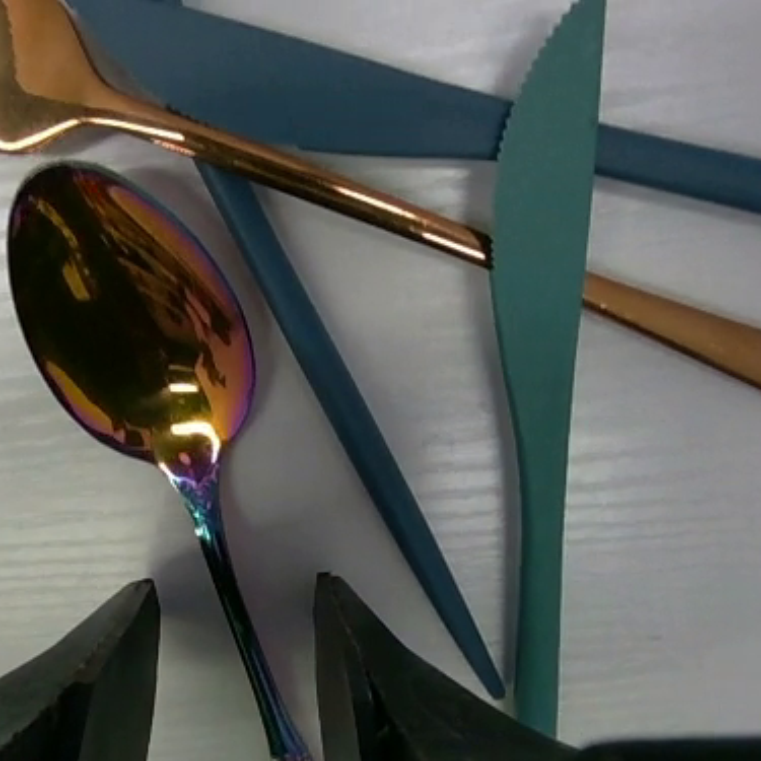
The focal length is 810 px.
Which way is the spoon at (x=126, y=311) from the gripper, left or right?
left
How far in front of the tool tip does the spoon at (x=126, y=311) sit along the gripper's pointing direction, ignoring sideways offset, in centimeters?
1.7
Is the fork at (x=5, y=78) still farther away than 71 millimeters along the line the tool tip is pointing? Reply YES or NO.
NO.
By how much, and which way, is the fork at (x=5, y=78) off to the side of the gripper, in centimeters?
3.3 to the left
